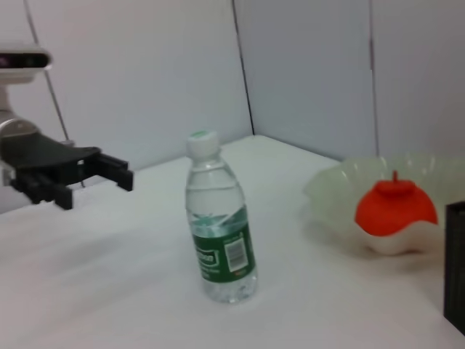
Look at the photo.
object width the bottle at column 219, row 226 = 5.9cm
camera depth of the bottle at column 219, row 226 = 42.1cm
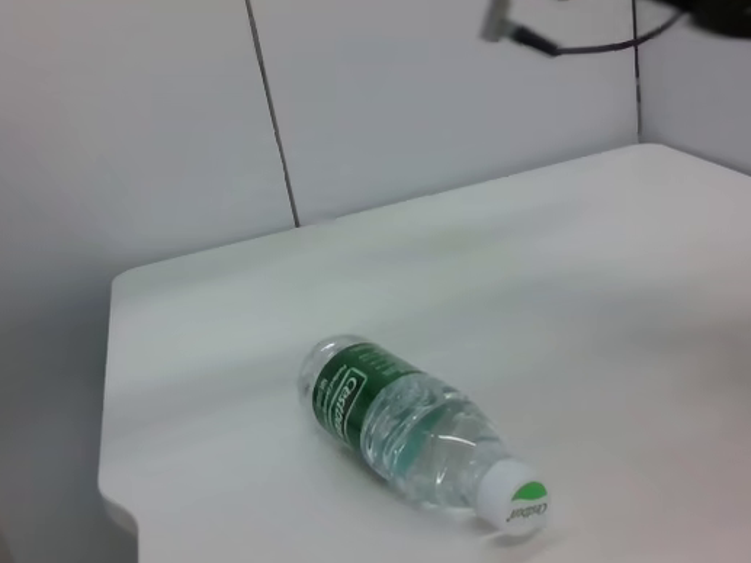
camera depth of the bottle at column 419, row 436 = 44.2cm
